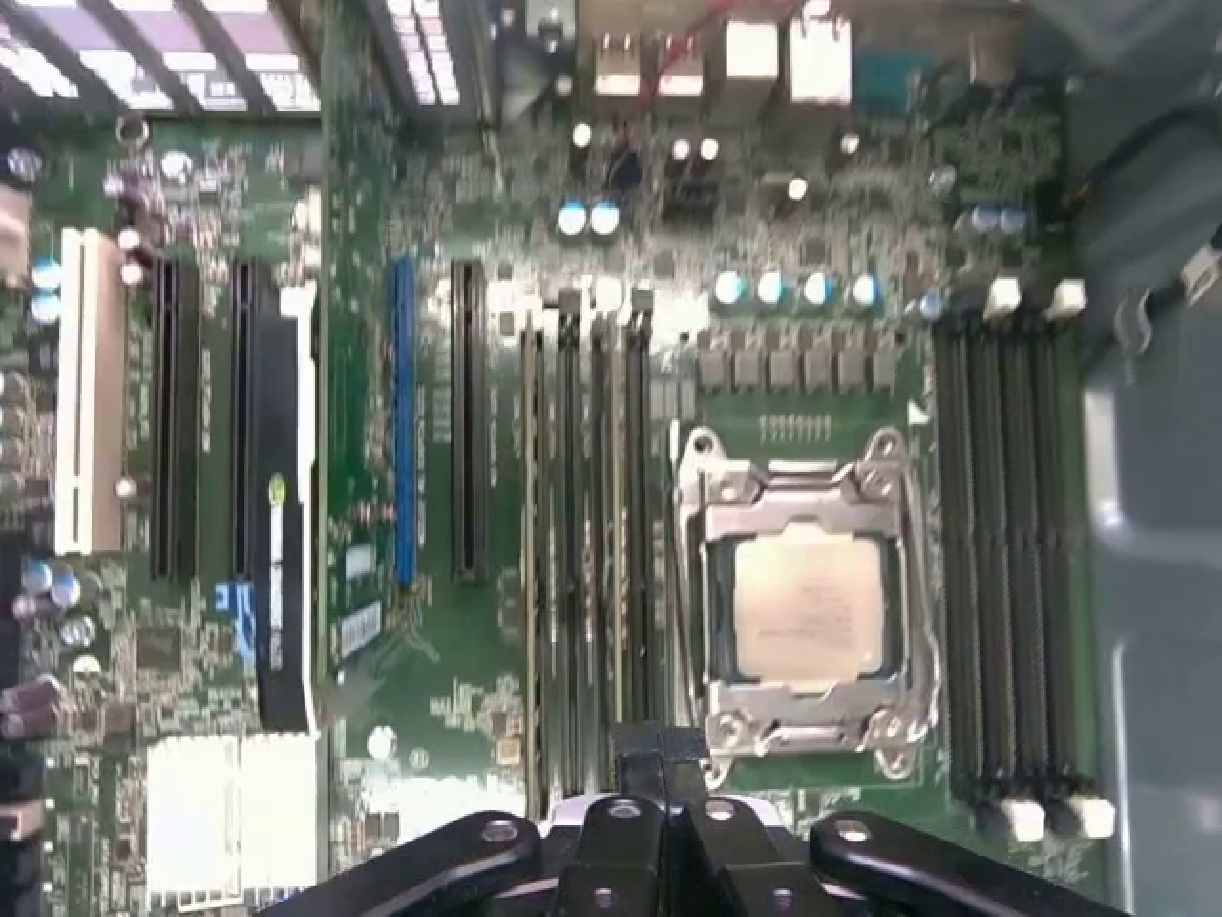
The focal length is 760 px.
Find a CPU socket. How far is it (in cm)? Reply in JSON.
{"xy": [804, 629], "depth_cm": 21.4}
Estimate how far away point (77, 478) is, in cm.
19.5
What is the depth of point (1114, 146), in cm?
21.3
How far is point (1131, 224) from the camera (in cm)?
21.1
